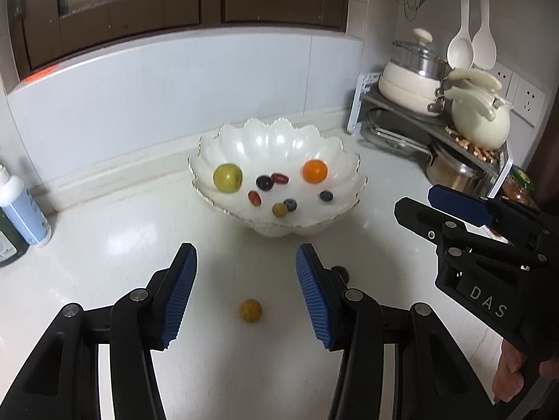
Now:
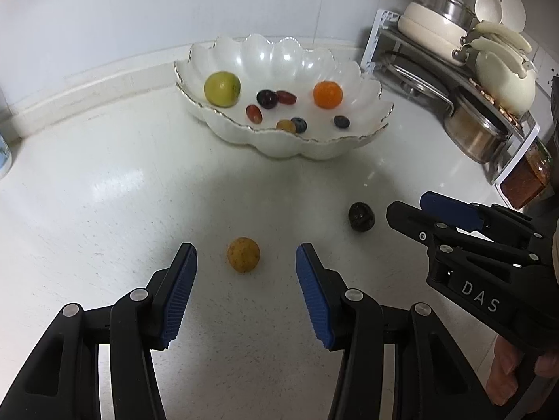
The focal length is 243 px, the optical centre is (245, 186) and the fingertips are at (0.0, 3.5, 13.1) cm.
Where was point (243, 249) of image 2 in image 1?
[250, 307]
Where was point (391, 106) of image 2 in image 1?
[365, 180]
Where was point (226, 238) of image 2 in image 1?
[237, 300]
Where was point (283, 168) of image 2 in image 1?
[278, 246]
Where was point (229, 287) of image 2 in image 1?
[239, 332]
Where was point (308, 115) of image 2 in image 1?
[298, 193]
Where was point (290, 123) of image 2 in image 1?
[283, 205]
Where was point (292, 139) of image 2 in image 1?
[284, 220]
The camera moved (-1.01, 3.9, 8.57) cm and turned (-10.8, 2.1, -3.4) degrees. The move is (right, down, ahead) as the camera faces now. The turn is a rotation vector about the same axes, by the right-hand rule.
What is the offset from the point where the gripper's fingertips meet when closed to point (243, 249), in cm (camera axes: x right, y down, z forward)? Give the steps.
Match in image 1: (250, 307)
Lens distortion: small
Without the rotation = (250, 307) rotated by (10.8, -2.1, 3.4) degrees = (236, 254)
Parallax in x = 236 − 243 = -7 px, too small to triangulate
Estimated depth ≈ 18.1 cm
Right of the camera = (x − centre x) × depth ÷ focal length = (243 − 245) × 18.1 ÷ 243 = -0.1 cm
Down from the camera = (y − centre y) × depth ÷ focal length = (249 − 186) × 18.1 ÷ 243 = 4.7 cm
Offset = (right, down, depth) − fingertips = (-0.1, 4.7, 18.1) − (0.0, 3.5, 13.1) = (-0.1, 1.2, 5.0) cm
Between the fingers? no
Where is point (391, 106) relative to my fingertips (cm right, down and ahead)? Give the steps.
Match in image 1: (365, 180)
Lens distortion: too large to triangulate
Estimated depth ≈ 25.0 cm
Right of the camera ≈ 18.0 cm
Down from the camera ≈ -9.8 cm
Offset = (right, down, depth) − fingertips = (18.0, -9.8, 25.0) − (0.0, 3.5, 13.1) = (18.0, -13.3, 11.9) cm
Between the fingers? no
